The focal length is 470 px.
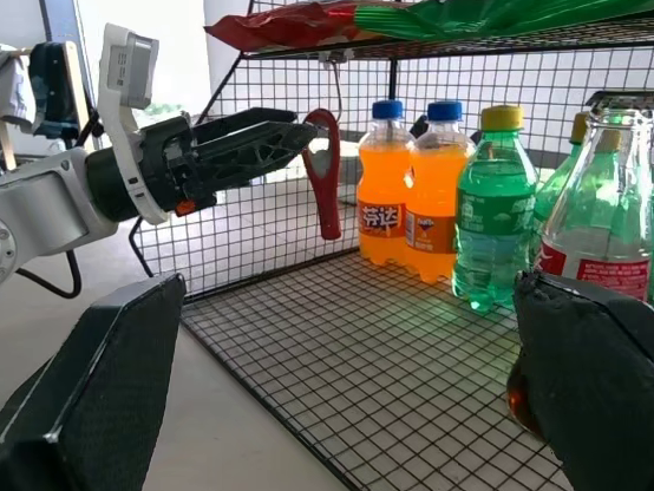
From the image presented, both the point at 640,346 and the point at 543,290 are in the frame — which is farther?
the point at 543,290

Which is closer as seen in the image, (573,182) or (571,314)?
(571,314)

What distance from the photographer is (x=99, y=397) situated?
2.42 inches

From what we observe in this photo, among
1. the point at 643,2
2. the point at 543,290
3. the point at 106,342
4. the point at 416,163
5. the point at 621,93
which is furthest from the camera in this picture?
the point at 416,163

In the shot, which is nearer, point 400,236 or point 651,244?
point 651,244

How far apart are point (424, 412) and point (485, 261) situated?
13.8 cm

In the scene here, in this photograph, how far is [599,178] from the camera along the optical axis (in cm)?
23.0

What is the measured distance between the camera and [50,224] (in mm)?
273

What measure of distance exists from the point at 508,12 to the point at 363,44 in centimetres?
12.1

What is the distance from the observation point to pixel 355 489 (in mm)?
224

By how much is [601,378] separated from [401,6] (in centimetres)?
20.4

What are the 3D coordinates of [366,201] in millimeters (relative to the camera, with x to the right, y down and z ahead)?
(38, -42, 452)

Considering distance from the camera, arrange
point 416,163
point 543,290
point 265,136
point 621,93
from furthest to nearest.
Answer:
point 416,163 > point 265,136 > point 621,93 > point 543,290

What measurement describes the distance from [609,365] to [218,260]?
44.9 cm

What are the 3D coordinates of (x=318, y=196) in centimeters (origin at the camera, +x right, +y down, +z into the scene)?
(-0.6, -3.4, 33.0)

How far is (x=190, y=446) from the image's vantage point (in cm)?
25.1

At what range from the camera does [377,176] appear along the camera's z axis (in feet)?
1.465

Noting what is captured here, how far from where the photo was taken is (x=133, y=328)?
7.4 centimetres

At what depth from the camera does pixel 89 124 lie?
0.965ft

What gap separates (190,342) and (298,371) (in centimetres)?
9.1

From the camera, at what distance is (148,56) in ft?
0.862

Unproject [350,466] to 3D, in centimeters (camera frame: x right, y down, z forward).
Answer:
(1.2, 11.3, 23.8)

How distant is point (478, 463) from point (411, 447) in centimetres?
3.4
